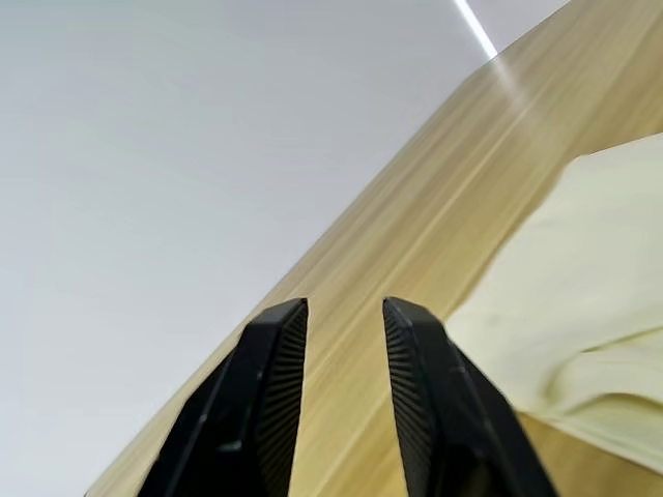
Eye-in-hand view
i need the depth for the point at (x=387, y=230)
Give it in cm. 45.7cm
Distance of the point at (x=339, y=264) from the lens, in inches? 20.2in
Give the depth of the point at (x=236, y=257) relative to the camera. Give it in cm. 59.5cm
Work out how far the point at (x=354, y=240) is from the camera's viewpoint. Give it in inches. 21.2in
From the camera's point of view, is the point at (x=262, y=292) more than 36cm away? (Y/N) Y
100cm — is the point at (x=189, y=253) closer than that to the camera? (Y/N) Y
